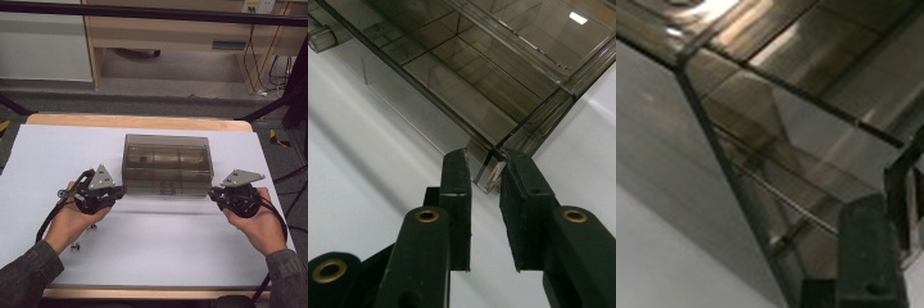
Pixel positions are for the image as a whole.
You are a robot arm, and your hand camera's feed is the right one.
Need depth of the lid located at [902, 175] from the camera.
about 9 cm

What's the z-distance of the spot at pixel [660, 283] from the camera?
about 20 cm

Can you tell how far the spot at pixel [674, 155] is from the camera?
about 14 cm

